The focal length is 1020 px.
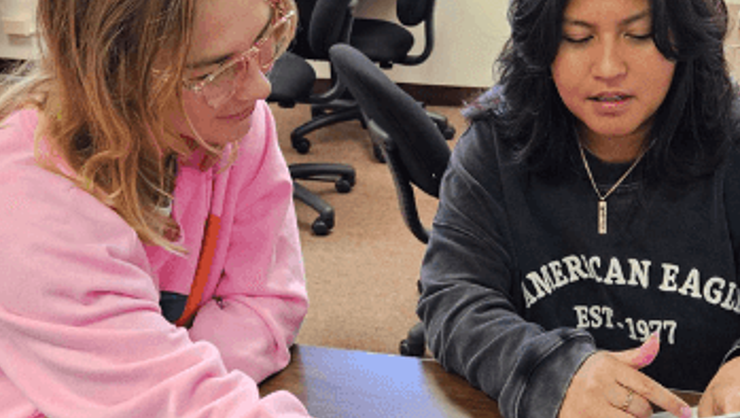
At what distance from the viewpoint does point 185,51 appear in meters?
0.95

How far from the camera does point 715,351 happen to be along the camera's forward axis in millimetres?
1187

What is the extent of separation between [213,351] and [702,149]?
601 mm

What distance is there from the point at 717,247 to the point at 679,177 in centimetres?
9

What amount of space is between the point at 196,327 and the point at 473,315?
308 millimetres

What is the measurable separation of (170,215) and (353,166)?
110 inches

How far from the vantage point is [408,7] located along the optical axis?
3918 millimetres

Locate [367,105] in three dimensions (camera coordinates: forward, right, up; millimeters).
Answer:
(2272, -4, 232)

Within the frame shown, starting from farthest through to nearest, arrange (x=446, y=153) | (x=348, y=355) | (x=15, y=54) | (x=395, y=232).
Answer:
(x=15, y=54), (x=395, y=232), (x=446, y=153), (x=348, y=355)

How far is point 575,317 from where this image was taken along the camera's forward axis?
4.03 ft

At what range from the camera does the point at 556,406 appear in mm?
938

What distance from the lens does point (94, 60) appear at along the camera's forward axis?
95 cm

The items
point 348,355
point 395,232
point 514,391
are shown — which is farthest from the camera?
point 395,232

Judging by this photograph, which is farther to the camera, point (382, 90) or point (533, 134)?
point (382, 90)

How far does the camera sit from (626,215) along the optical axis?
3.89 feet

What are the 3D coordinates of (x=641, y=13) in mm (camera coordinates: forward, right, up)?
(1100, 297, 213)

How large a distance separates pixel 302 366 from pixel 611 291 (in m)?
0.38

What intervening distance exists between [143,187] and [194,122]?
8 centimetres

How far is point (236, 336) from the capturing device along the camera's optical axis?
111 centimetres

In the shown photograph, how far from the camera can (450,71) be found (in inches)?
183

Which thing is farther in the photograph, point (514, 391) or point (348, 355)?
point (348, 355)

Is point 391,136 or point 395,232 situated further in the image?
point 395,232

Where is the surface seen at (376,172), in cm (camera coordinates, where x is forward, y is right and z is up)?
(388, 3, 14)
